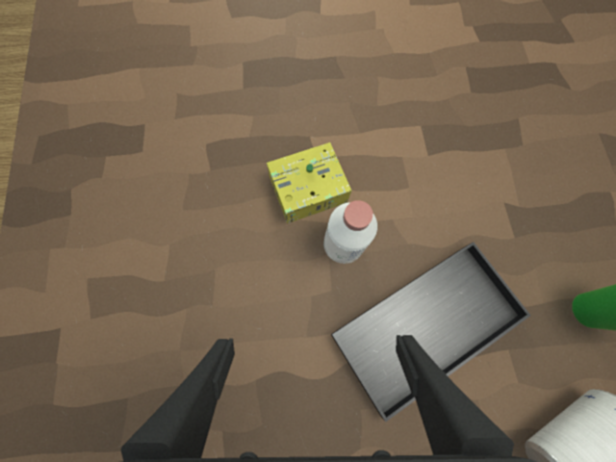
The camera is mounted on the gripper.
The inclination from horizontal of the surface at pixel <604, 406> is 60°.
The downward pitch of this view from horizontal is 73°.
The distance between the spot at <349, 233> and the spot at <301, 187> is 0.11 meters.
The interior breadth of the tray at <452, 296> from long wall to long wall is 0.11 meters.
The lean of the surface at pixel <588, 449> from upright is 57°.
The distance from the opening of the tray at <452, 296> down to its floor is 0.02 meters.
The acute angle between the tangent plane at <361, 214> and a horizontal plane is 0°.
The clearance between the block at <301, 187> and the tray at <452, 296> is 0.14 meters.
